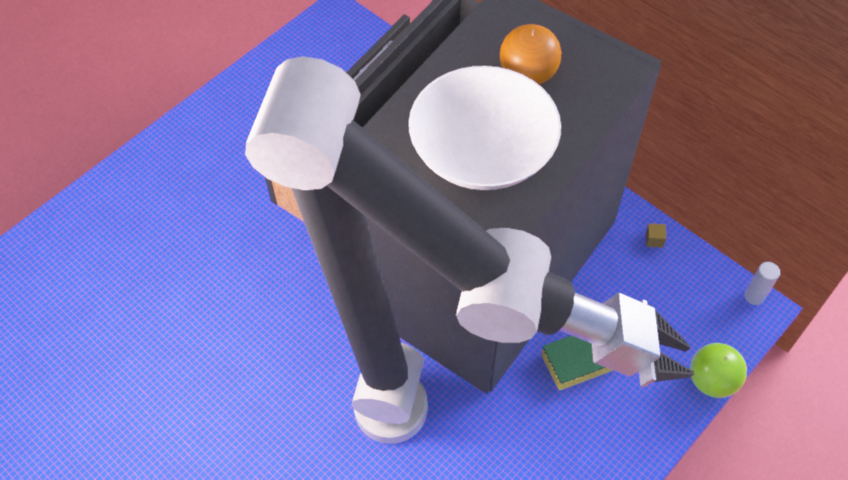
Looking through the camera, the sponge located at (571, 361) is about 1.52 m away.
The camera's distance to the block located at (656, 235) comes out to 1.65 m.
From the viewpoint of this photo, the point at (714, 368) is 1.47 m away.
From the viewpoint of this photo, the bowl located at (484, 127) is 1.29 m away.
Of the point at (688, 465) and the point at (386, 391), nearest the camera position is the point at (386, 391).
